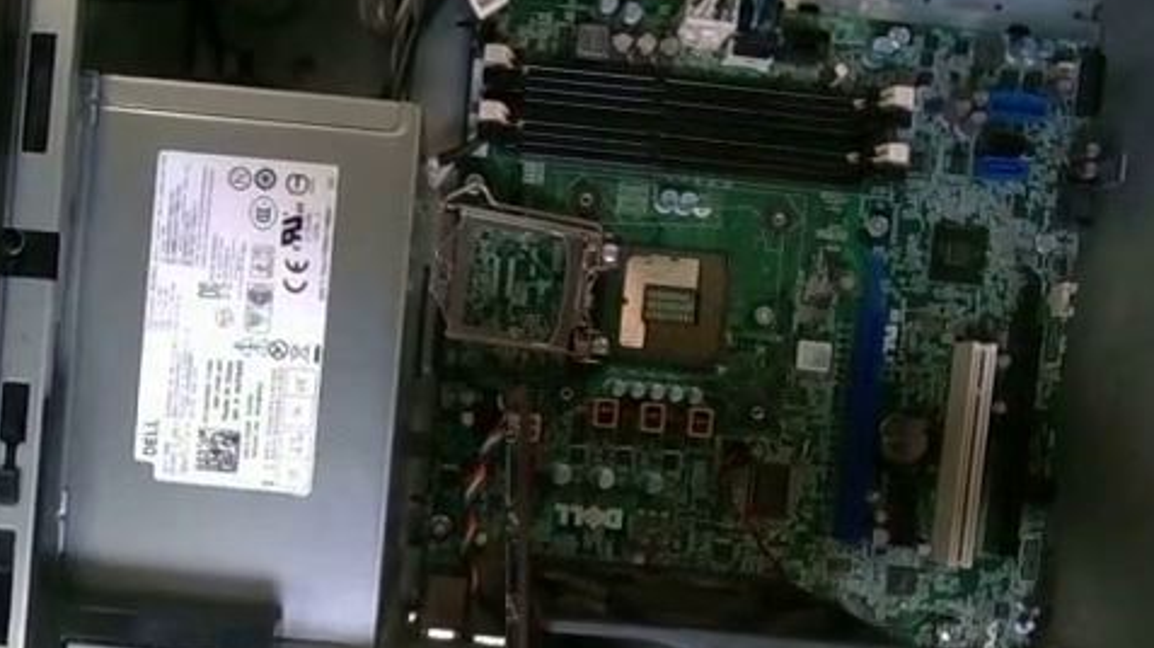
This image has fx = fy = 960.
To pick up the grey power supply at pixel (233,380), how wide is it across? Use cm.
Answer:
I'd put it at 8.1 cm.
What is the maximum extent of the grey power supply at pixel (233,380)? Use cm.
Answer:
Looks like 12.0 cm.
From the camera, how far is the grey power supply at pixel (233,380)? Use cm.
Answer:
Depth: 22.6 cm.
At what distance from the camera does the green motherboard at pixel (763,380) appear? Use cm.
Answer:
Roughly 37.1 cm.
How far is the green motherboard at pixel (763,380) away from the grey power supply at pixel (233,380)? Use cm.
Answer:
Just about 22.6 cm.
